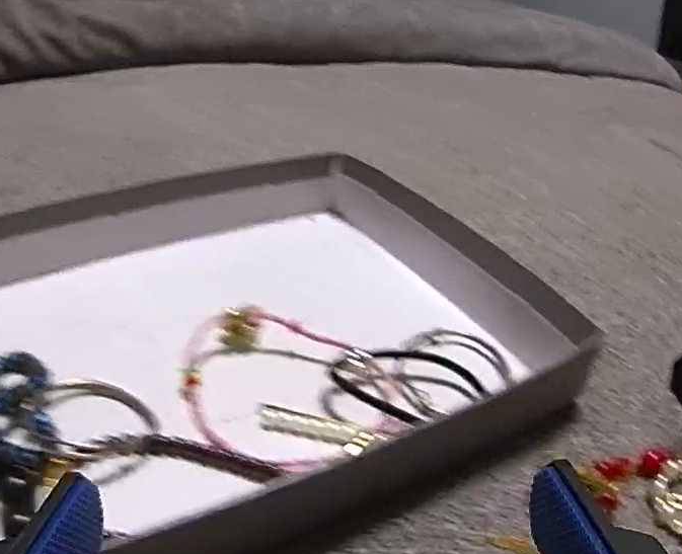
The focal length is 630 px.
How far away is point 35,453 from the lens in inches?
6.86

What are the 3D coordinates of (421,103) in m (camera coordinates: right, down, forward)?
(0.090, -0.194, 0.678)

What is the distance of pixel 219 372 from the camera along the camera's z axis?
23.7 cm

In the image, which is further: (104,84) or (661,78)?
(661,78)

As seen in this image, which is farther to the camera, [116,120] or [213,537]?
[116,120]

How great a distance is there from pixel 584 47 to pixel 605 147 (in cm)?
55.9

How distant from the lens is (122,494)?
7.06 inches

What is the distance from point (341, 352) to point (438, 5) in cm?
86.3

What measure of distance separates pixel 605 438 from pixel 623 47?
3.640ft

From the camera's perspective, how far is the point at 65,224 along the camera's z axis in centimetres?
28.0

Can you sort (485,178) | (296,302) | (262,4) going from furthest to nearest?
(262,4) > (485,178) > (296,302)

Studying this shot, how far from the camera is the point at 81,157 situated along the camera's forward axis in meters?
0.463

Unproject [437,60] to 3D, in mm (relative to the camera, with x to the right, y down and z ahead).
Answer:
(151, -338, 926)

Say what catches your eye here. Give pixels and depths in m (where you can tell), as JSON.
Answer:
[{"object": "rolled grey duvet", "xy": [15, 19], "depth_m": 0.705}, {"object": "pink cord bracelet", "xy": [215, 351]}, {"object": "shallow white tray", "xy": [468, 283], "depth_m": 0.284}]

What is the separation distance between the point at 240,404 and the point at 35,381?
79mm

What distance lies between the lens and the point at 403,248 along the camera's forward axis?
31.8cm

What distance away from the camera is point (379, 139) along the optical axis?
541mm

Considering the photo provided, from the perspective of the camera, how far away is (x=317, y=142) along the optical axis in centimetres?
52.6
